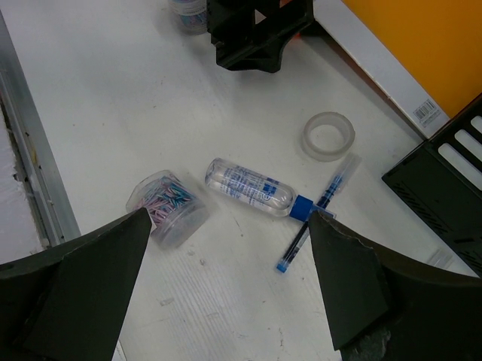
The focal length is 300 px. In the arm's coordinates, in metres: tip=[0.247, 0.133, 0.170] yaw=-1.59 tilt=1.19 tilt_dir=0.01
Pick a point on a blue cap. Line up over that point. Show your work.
Blue cap: pixel (302, 208)
Where the gripper would land: (247, 246)
Gap right in the picture ~ 0.053 m
Gap up in the picture ~ 0.032 m
Picture right, in the arm's axes = (cos(yaw), sin(yaw)) = (cos(-1.59), sin(-1.59)) = (-0.019, -1.000)
Picture up, in the arm's axes = (-sin(yaw), cos(yaw)) = (1.000, -0.019)
Move = gap right * picture right + gap up * picture up = 0.053 * (-0.019, -1.000) + 0.032 * (1.000, -0.019) = (0.031, -0.054) m
Target = tip + move = (0.247, 0.133) + (0.031, -0.054) = (0.278, 0.079) m
Length of the move = sqrt(0.031**2 + (-0.054)**2) = 0.062 m
Lined up already (within 0.02 m)? 0.062 >= 0.02, so no
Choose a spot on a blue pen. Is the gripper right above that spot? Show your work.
Blue pen: pixel (352, 161)
Where the gripper would land: (247, 246)
Gap right in the picture ~ 0.110 m
Gap up in the picture ~ 0.087 m
Picture right, in the arm's axes = (cos(yaw), sin(yaw)) = (cos(-1.59), sin(-1.59)) = (-0.019, -1.000)
Picture up, in the arm's axes = (-sin(yaw), cos(yaw)) = (1.000, -0.019)
Move = gap right * picture right + gap up * picture up = 0.110 * (-0.019, -1.000) + 0.087 * (1.000, -0.019) = (0.085, -0.112) m
Target = tip + move = (0.247, 0.133) + (0.085, -0.112) = (0.332, 0.021) m
Length of the move = sqrt(0.085**2 + (-0.112)**2) = 0.141 m
Lined up (within 0.02 m)? 0.141 >= 0.02, so no
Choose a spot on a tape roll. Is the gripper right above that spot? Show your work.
Tape roll: pixel (330, 118)
Where the gripper would land: (247, 246)
Gap right in the picture ~ 0.089 m
Gap up in the picture ~ 0.132 m
Picture right, in the arm's axes = (cos(yaw), sin(yaw)) = (cos(-1.59), sin(-1.59)) = (-0.019, -1.000)
Picture up, in the arm's axes = (-sin(yaw), cos(yaw)) = (1.000, -0.019)
Move = gap right * picture right + gap up * picture up = 0.089 * (-0.019, -1.000) + 0.132 * (1.000, -0.019) = (0.130, -0.092) m
Target = tip + move = (0.247, 0.133) + (0.130, -0.092) = (0.377, 0.041) m
Length of the move = sqrt(0.130**2 + (-0.092)**2) = 0.159 m
Lined up (within 0.02 m)? 0.159 >= 0.02, so no
